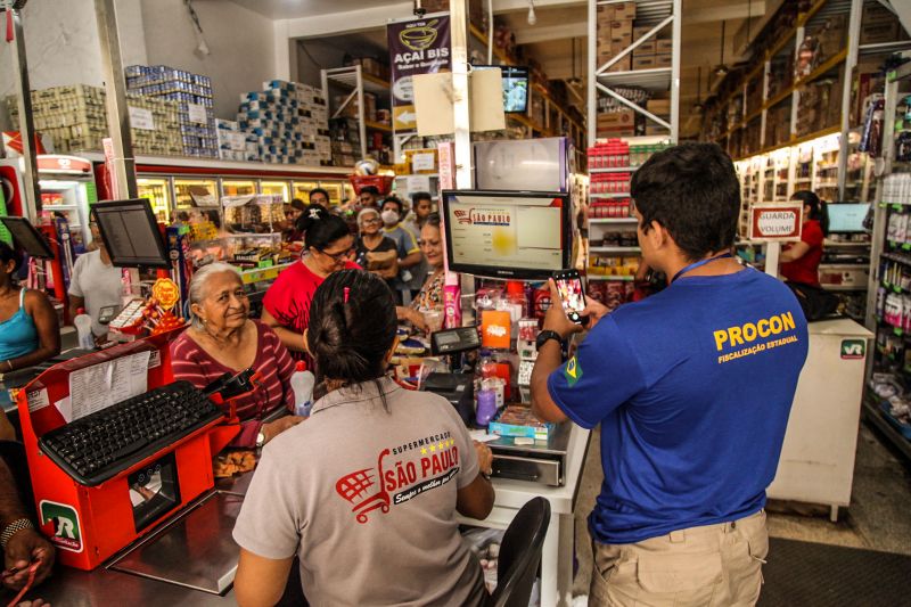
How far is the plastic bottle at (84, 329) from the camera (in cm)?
327.3
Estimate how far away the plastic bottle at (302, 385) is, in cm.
225.8
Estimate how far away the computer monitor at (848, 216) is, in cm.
532.4
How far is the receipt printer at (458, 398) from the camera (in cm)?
214.6
